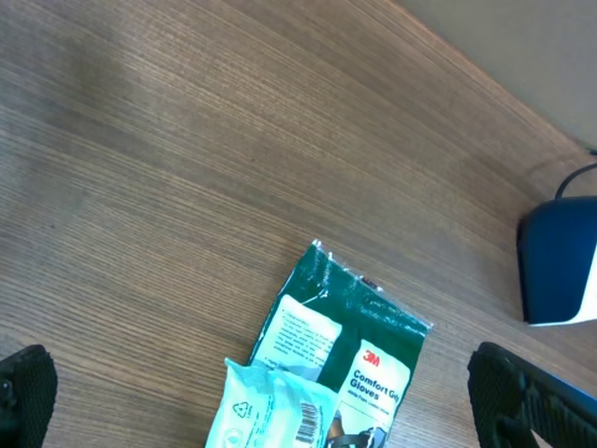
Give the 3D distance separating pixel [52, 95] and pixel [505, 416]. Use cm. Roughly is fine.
approx. 28 cm
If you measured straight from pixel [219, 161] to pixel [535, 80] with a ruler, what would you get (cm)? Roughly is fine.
approx. 34 cm
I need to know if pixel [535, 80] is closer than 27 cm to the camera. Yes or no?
no
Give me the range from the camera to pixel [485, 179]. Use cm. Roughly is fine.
approx. 41 cm
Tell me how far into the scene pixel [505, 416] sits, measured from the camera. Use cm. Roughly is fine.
approx. 9 cm
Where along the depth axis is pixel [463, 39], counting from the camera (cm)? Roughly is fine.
approx. 40 cm
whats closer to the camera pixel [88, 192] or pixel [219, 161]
pixel [88, 192]
